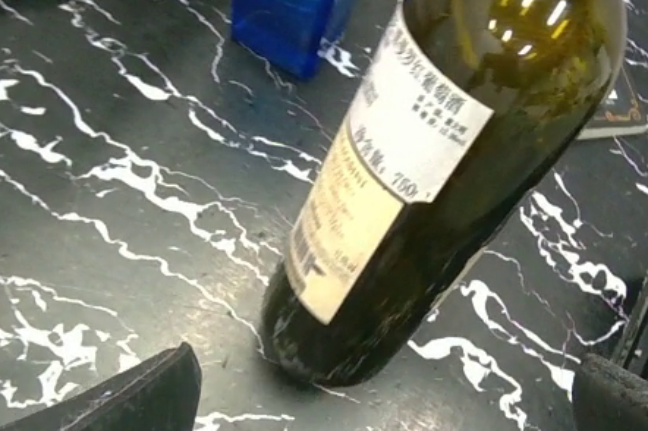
[request] Looking at the picture, are the fingertips to the right or to the left of the book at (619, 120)?
[reply] left
[request] For alignment with the gripper, which side of the frame should the wine bottle be shifted toward?
[reply] left
[request] In this wrist-camera image, is the book farther from the camera than the wine bottle or closer to it?
[reply] farther
